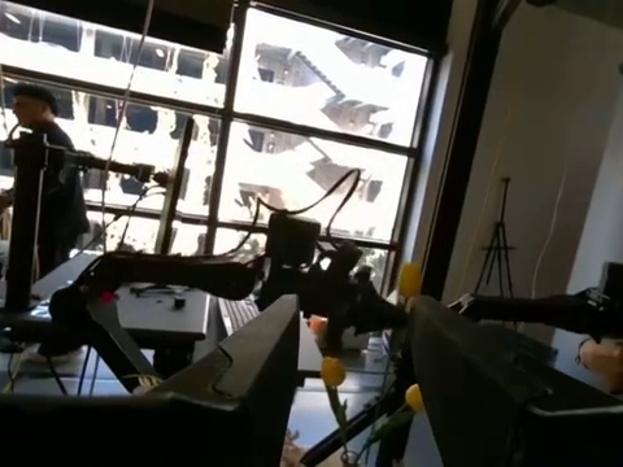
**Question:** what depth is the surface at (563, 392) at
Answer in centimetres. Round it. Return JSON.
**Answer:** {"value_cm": 6}

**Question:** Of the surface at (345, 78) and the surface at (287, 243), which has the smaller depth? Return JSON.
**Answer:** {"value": "surface at (287, 243)"}

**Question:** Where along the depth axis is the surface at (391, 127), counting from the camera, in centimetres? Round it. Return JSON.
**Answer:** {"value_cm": 355}

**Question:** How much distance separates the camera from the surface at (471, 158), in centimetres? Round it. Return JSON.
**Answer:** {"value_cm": 62}

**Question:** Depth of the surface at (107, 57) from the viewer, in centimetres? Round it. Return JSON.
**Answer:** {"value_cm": 301}

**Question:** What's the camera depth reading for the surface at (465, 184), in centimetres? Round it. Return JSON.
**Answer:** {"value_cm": 63}

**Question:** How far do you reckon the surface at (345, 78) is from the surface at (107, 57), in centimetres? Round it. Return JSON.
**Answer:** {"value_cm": 178}

